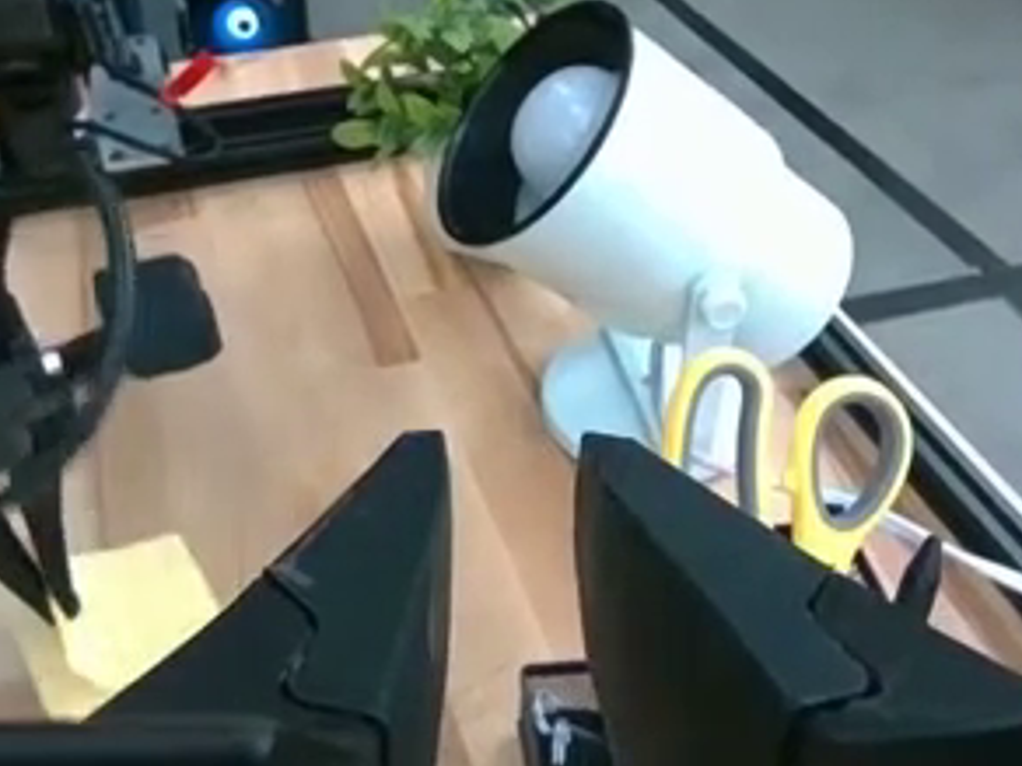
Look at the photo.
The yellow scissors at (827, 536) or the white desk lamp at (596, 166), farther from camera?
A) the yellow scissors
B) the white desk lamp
B) the white desk lamp
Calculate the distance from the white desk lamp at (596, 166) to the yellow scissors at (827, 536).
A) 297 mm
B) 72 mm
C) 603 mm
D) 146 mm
D) 146 mm
